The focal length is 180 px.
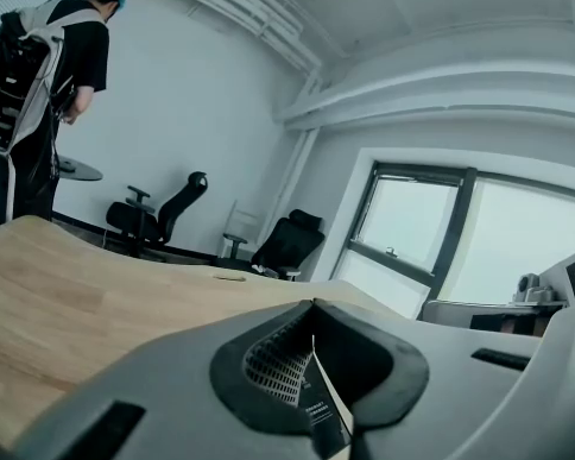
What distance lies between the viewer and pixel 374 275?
5.009 ft

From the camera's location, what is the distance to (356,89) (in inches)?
41.11

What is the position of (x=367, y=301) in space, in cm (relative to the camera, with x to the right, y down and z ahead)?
(38.2, 35.4, 80.3)

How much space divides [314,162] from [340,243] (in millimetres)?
1041

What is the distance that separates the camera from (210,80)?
1.555 m

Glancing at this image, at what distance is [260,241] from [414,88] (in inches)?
82.76

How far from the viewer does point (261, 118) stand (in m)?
2.024

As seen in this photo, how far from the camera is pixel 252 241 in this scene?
92.77 inches

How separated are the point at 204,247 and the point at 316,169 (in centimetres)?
165.9

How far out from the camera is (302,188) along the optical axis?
84.75 inches

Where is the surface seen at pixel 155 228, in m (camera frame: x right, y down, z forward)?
(-1.233, 0.011, 1.502)

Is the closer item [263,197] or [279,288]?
[279,288]

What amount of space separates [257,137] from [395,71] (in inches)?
66.89

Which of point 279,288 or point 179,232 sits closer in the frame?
point 279,288

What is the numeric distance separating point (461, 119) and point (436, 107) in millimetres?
220

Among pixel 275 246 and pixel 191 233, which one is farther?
pixel 191 233

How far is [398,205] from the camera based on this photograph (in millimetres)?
1476

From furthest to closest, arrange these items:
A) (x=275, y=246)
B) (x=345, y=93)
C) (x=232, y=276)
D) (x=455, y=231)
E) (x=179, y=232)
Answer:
(x=179, y=232) → (x=275, y=246) → (x=345, y=93) → (x=455, y=231) → (x=232, y=276)

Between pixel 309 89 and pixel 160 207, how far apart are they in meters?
2.133

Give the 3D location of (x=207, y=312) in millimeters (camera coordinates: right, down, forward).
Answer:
(-192, 197, 404)

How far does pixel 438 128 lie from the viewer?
95.7 cm

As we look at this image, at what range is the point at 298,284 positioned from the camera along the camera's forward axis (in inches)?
30.15

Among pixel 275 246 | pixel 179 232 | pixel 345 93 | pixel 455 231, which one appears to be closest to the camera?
pixel 455 231
